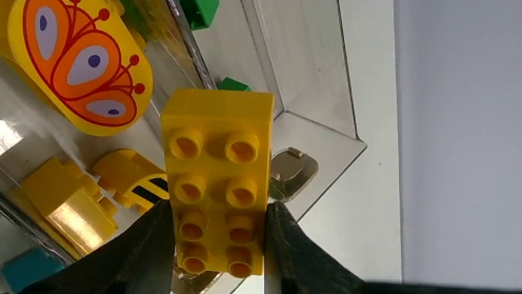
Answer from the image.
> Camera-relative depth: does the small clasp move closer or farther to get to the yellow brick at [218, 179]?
closer
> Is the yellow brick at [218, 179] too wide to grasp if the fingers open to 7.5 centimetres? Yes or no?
no
